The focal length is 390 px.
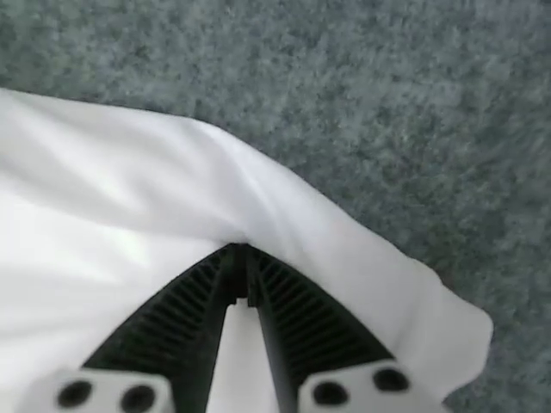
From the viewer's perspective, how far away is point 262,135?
120mm

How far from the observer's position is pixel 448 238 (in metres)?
0.123

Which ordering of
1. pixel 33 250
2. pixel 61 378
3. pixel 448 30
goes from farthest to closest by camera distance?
pixel 33 250
pixel 448 30
pixel 61 378

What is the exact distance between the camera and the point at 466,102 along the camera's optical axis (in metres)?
0.111

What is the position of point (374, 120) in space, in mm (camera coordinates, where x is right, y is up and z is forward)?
(30, 24, 114)

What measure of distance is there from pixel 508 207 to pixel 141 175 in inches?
4.44

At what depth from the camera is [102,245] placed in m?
0.129

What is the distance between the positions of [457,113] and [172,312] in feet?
0.312

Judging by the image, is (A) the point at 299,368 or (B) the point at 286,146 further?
(B) the point at 286,146

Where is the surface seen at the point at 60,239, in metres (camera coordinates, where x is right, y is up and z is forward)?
(-0.069, -0.013, 0.129)

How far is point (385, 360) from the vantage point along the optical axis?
81 mm

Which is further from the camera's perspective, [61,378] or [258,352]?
[258,352]

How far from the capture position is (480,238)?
122 millimetres

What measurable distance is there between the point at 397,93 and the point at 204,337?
0.084m

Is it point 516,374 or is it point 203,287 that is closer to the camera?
point 203,287

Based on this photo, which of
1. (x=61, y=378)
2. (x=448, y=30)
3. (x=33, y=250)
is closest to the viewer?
(x=61, y=378)

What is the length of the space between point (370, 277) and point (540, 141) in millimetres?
63

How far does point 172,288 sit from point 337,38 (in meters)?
0.082

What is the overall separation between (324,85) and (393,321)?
78 mm

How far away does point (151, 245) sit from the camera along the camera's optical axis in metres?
0.130

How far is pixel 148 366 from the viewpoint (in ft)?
0.264

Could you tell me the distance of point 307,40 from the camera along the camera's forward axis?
4.31 inches

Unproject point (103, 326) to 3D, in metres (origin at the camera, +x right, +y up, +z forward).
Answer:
(-0.057, -0.043, 0.134)
